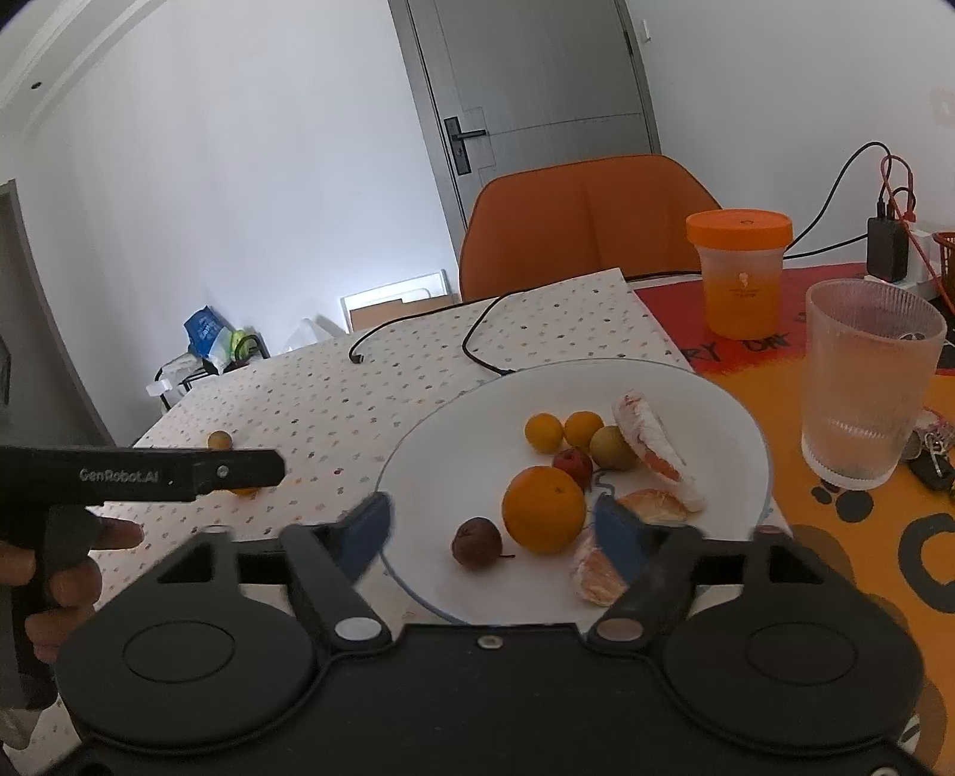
Q1. If the dark handle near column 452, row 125 and the orange near column 542, row 507 swapped places, would the dark handle end up farther from the camera than it is now?
A1. no

Q2. In a depth map coloured red for near and blue for far, would the dark handle be redder than the dark fruit near column 476, row 548?
A2. no

Q3. A horizontal line sweeps up the photo from the bottom edge. Which of the dark handle or the dark fruit near column 476, row 548 does it touch first?
A3. the dark fruit

